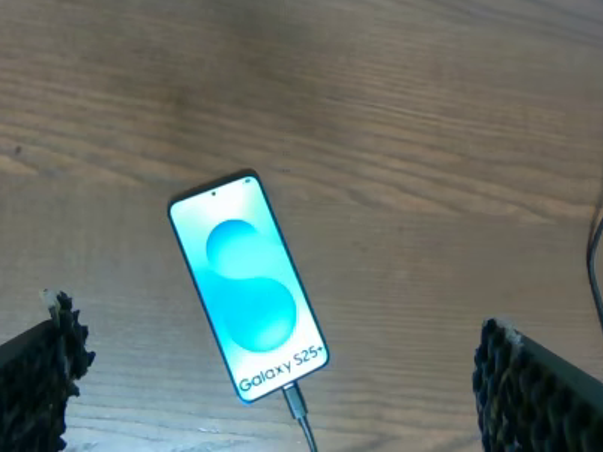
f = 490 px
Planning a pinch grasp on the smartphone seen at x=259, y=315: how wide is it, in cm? Somewhere near 7.4 cm.
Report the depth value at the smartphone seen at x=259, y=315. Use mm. About 364 mm.
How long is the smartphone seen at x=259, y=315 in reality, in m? It measures roughly 0.160 m.
